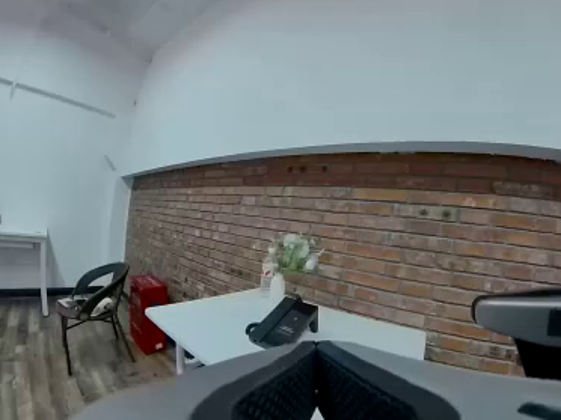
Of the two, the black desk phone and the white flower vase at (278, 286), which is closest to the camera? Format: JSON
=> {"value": "black desk phone"}
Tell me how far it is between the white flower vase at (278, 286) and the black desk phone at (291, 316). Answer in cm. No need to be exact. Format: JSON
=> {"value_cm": 32}
